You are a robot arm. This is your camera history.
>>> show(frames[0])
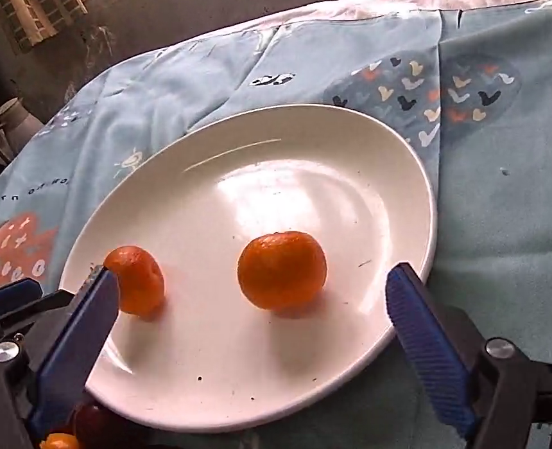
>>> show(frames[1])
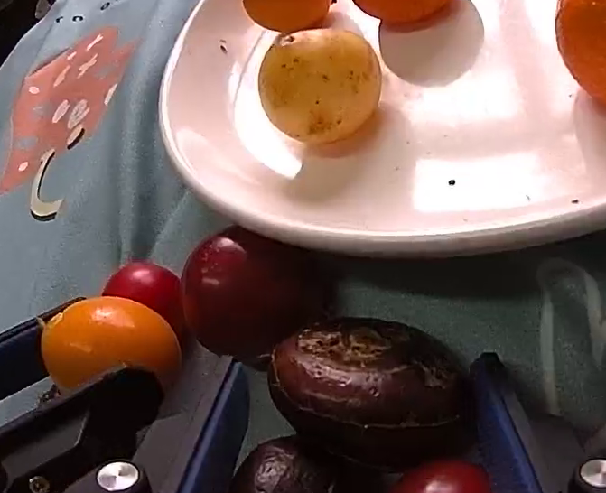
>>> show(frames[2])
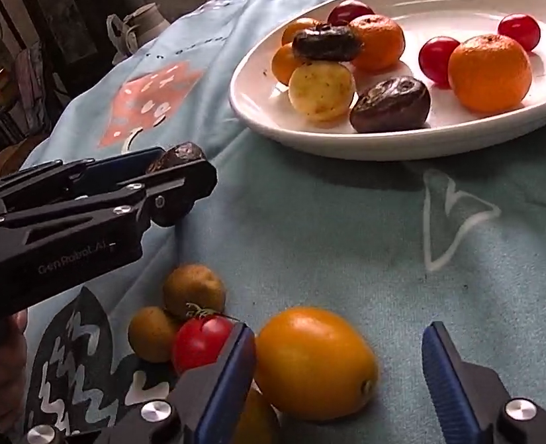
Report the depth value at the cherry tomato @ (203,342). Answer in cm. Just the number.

14.5

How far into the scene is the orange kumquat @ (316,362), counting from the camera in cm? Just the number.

11.5

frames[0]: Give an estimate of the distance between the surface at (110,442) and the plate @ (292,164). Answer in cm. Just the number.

22.8

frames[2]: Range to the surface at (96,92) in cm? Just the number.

49.4

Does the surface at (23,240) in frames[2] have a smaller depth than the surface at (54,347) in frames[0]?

No.

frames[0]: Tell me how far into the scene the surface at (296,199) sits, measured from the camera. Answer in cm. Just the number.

27.5

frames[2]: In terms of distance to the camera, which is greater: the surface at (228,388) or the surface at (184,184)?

surface at (184,184)

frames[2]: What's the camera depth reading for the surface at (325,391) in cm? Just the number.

11.1

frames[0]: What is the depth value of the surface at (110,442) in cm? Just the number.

17.3

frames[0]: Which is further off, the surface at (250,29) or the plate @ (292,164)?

surface at (250,29)

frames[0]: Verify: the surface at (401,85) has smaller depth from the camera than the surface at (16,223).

Yes.

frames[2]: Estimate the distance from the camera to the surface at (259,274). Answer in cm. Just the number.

18.8

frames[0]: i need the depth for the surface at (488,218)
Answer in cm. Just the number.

20.4

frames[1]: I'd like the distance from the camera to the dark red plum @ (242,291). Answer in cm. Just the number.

13.7

